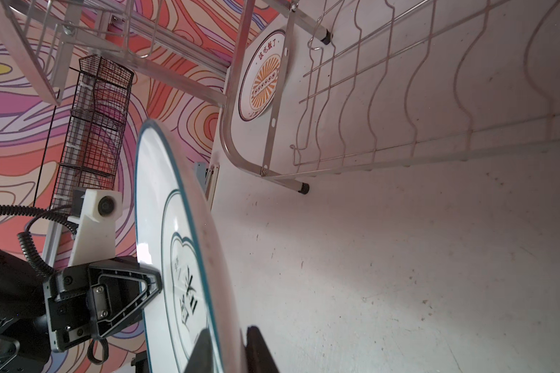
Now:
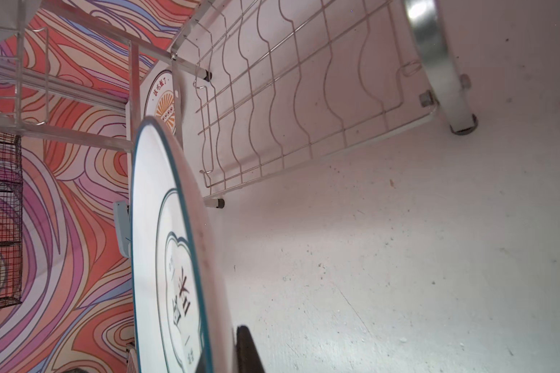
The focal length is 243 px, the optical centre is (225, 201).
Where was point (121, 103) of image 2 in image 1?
[224, 66]
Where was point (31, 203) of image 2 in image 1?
[129, 145]
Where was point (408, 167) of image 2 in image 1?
out of view
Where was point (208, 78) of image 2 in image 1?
[327, 40]
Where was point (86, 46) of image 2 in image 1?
[204, 0]
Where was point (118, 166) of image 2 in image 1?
[206, 129]
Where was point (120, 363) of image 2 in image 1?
hidden
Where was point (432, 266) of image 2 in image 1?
out of view
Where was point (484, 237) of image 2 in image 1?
out of view
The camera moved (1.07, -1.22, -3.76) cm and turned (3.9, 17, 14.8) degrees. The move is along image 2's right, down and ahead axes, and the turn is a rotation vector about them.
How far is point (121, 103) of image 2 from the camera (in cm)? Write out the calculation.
In image 1: (224, 66)
Lens distortion: small, but non-square pixels can throw off triangulation
Depth ≈ 83.5 cm
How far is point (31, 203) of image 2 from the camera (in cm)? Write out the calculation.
In image 1: (129, 145)
Lens distortion: small
Corrected for the turn = (129, 145) rotated by (-3.9, -17, -14.8) degrees = (22, 194)
Disparity in x = 22 − 31 = -9 px, too small to triangulate
Depth ≈ 65.0 cm
